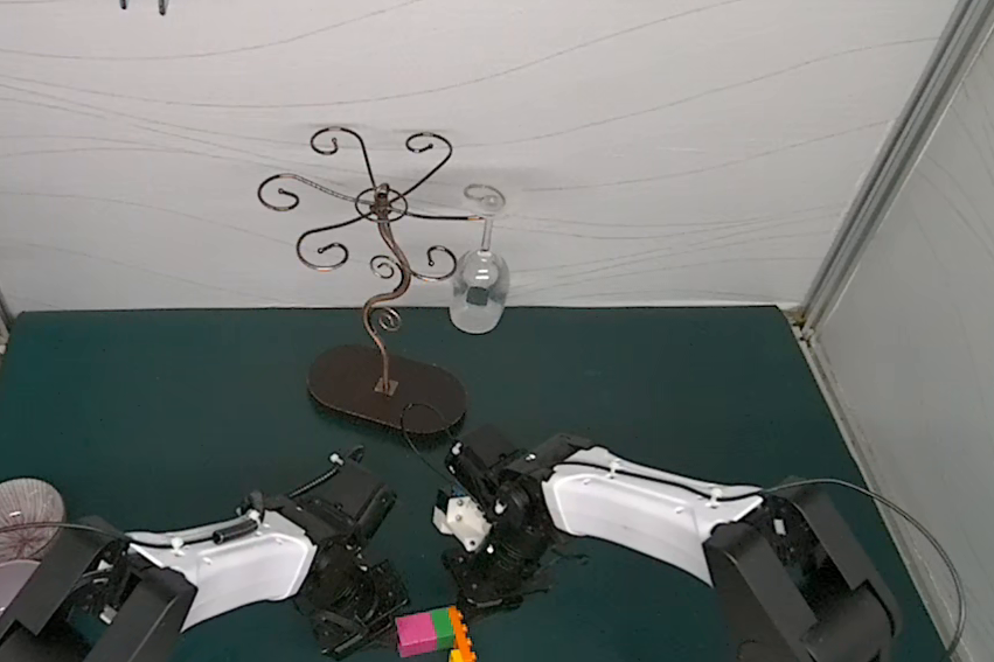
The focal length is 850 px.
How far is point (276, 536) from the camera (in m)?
0.664
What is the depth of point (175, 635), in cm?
50.6
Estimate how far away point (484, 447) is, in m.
0.812
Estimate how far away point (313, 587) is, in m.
0.707
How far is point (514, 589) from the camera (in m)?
0.849
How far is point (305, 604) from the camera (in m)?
0.798
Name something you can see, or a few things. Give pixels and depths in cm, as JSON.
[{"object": "bronze scroll glass stand", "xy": [367, 384], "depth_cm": 112.9}]
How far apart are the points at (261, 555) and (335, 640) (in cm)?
25.6
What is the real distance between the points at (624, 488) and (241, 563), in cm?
29.4
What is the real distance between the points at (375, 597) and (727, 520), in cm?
37.5
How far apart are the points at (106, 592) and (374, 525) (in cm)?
30.7
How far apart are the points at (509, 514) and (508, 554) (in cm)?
8.8
